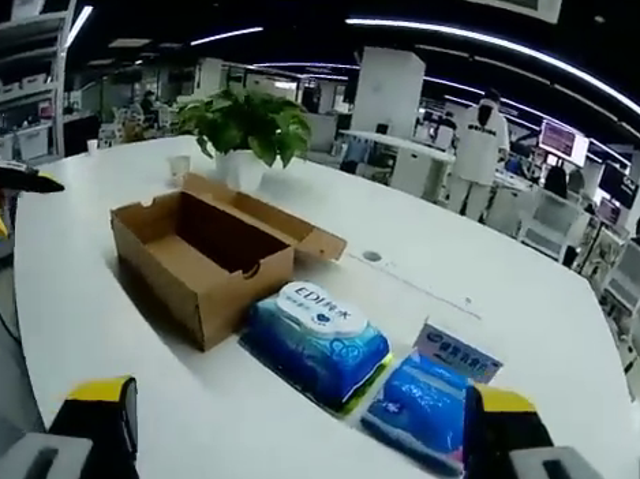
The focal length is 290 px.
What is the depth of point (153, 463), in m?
0.18
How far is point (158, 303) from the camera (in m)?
0.35
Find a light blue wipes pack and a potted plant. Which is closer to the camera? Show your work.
Light blue wipes pack: at (307, 335), depth ≈ 28.0 cm
Potted plant: at (253, 128), depth ≈ 69.8 cm
Comparison: 28.0 < 69.8
Closer: light blue wipes pack
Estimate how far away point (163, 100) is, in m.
5.57
